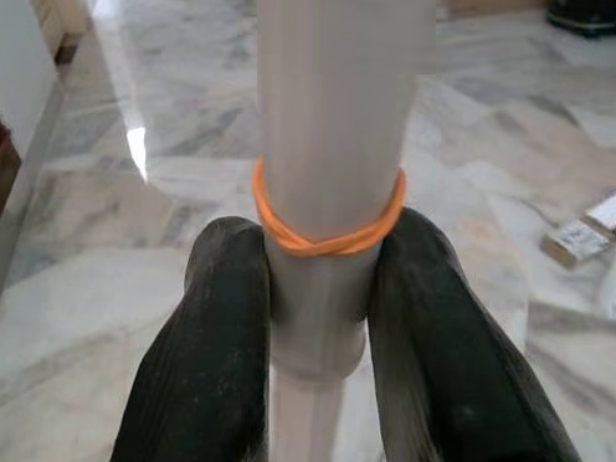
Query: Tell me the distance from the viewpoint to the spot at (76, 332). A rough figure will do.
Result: 1004 millimeters
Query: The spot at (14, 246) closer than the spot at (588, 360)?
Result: no
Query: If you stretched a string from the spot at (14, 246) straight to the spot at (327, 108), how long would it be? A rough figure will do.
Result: 1346 millimeters
